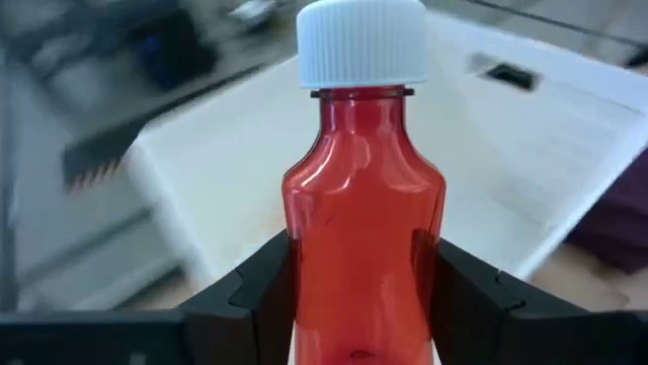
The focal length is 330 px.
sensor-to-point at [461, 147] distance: 473 millimetres
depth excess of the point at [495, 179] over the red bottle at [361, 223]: 370 millimetres
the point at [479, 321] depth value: 67 millimetres
